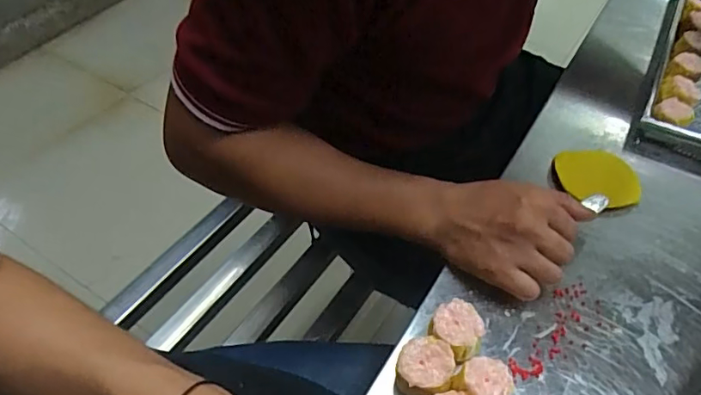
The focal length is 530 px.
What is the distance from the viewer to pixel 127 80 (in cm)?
190.5

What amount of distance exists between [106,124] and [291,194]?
1.63 meters

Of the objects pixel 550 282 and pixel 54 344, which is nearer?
pixel 54 344

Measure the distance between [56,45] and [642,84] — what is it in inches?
77.57

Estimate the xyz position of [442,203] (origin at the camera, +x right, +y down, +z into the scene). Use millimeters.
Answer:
(78, 5, 451)

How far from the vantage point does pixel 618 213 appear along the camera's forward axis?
19.98 inches

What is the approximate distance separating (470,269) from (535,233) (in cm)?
6.1

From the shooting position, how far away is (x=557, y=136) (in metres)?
0.59

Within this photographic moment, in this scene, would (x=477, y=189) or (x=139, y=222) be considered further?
(x=139, y=222)

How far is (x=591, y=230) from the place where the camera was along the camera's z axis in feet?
1.61

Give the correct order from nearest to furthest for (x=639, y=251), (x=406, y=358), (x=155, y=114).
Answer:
(x=406, y=358) → (x=639, y=251) → (x=155, y=114)

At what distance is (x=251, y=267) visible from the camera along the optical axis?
716 millimetres

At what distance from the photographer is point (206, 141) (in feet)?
1.40

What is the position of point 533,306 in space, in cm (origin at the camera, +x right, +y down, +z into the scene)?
(15.0, 9.0, 43.6)

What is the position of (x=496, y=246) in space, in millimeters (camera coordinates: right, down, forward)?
(116, 39, 421)

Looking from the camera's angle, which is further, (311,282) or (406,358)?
(311,282)

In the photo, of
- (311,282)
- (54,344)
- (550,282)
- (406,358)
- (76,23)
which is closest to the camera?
(54,344)

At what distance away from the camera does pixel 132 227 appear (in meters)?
1.89

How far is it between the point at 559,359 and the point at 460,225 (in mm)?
128

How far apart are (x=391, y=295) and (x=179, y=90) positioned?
37.5 cm

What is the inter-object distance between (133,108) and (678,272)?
1.79 meters

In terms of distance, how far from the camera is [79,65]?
1929 millimetres

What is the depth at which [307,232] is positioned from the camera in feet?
2.36
